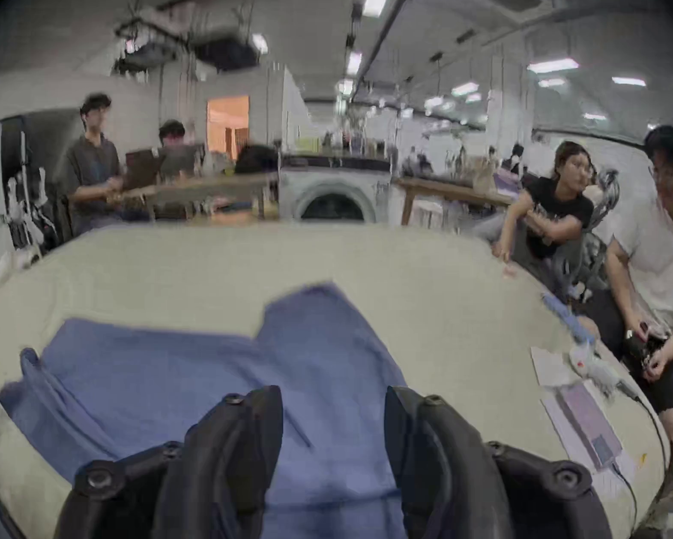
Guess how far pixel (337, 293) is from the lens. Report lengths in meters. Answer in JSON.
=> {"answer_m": 0.438}
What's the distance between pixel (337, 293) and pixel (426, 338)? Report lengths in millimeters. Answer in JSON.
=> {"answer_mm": 174}
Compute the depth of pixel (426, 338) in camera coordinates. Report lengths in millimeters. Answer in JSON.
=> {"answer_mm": 373}
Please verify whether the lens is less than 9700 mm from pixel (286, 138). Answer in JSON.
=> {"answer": true}
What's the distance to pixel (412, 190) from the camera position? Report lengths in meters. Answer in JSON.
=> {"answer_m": 1.238}
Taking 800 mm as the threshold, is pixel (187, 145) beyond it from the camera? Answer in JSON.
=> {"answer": true}
